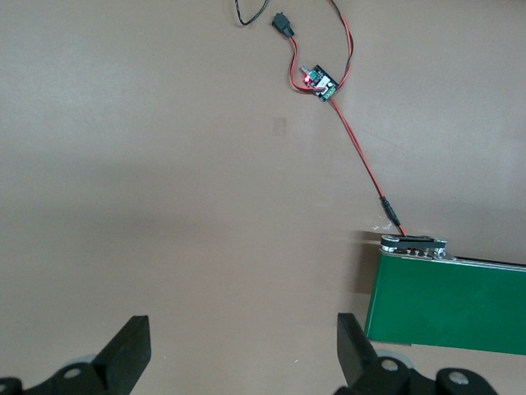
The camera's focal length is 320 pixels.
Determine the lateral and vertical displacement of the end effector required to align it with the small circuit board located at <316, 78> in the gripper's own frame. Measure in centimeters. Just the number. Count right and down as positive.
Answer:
[9.2, -22.7]
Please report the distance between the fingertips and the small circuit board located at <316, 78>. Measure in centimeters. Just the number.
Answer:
44.0
